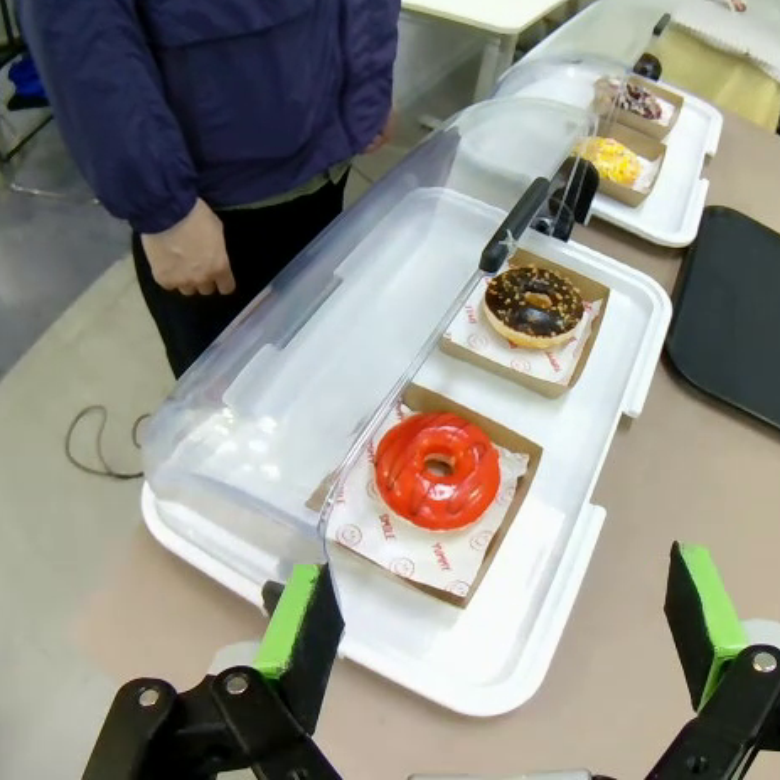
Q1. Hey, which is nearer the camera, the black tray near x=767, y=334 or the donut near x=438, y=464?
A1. the donut

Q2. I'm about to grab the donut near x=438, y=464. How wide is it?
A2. 8.8 cm

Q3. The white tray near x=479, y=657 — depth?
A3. 38.6 cm

